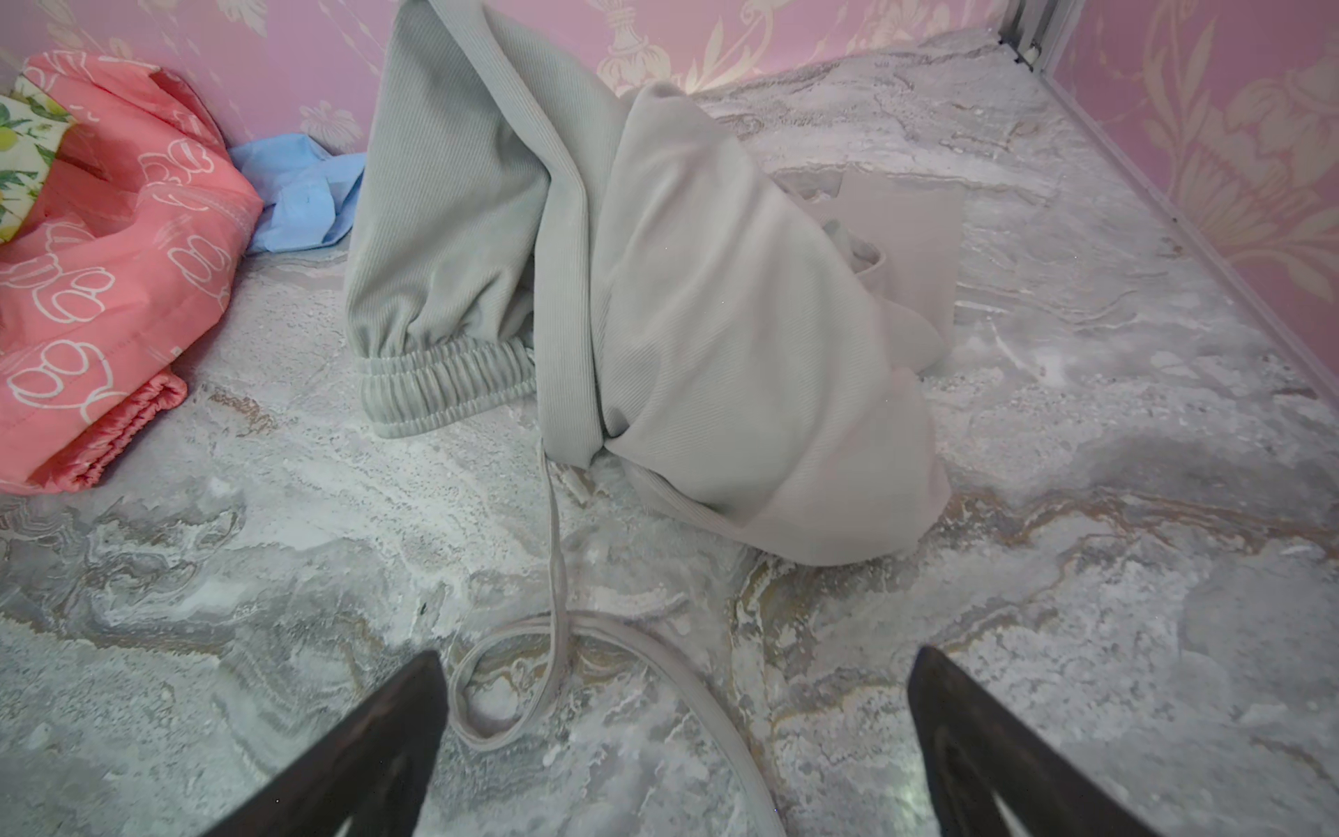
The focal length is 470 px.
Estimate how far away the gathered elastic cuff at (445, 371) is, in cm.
18.2
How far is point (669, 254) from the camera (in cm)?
15.9
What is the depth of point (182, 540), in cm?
25.4
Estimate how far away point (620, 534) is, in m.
0.212
